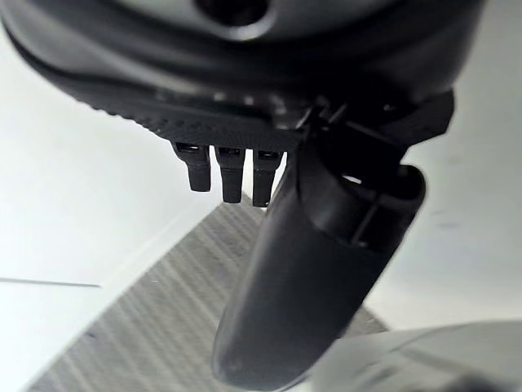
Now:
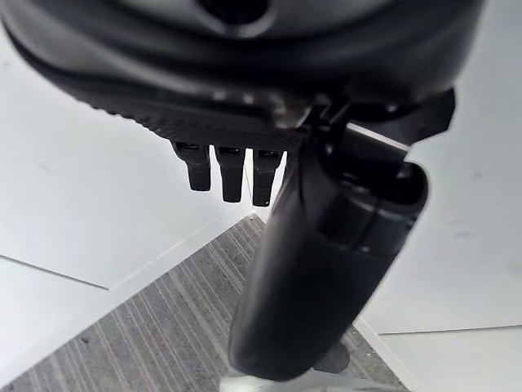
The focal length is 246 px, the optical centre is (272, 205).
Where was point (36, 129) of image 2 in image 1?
out of view
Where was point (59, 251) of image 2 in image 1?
[39, 258]
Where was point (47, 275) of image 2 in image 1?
[34, 283]
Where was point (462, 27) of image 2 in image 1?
on the gripper
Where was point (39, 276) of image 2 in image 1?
[26, 285]
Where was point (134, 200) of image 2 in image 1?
[104, 197]
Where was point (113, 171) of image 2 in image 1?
[71, 172]
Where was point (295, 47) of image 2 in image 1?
on the gripper
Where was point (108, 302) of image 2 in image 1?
[104, 297]
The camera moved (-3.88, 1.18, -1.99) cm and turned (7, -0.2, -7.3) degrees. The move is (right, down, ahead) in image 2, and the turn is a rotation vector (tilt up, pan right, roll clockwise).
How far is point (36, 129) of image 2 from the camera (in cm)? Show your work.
In image 1: out of view, so can't triangulate
Depth by eye ≈ 28.7 cm
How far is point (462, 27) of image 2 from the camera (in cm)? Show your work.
In image 1: it moves with the camera, so can't triangulate
Depth by eye ≈ 3.8 cm
